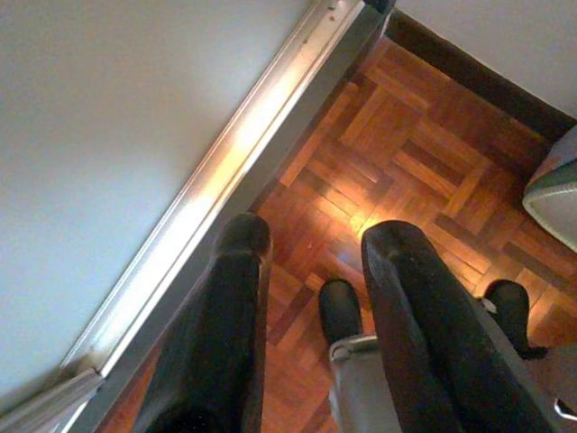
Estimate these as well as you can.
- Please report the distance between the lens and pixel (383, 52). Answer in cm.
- 66.8 cm
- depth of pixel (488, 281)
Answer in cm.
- 63.2 cm
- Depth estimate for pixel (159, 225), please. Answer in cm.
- 49.2 cm
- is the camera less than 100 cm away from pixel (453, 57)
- yes
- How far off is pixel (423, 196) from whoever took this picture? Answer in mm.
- 647 mm
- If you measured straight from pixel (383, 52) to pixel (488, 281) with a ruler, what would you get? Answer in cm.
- 44.7 cm
